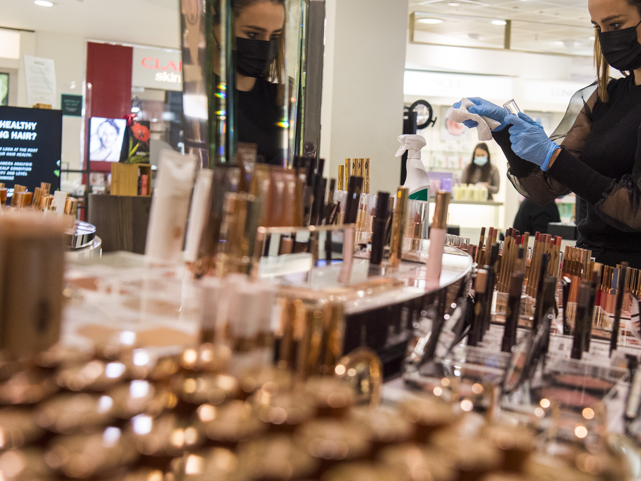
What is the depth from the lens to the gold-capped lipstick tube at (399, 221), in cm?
140.5
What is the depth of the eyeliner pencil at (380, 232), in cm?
134.8
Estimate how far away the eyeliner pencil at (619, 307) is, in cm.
124.4
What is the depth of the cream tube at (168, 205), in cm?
102.9
